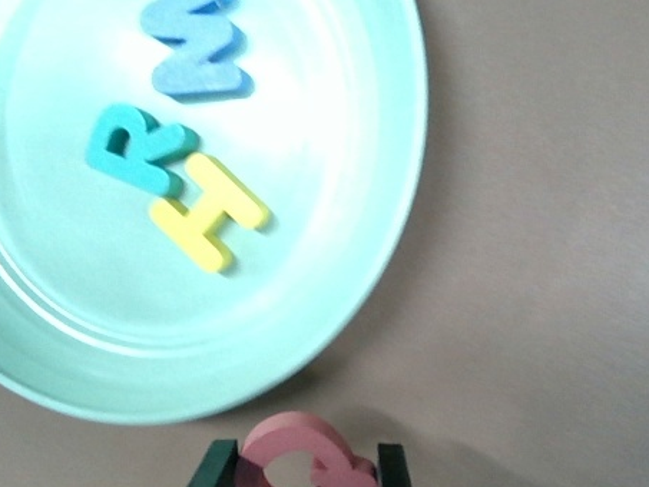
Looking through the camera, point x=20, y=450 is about 0.223 m away.
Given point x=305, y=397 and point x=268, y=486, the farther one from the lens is point x=305, y=397.
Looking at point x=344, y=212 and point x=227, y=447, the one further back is point x=344, y=212.
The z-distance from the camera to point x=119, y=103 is 0.200 m.
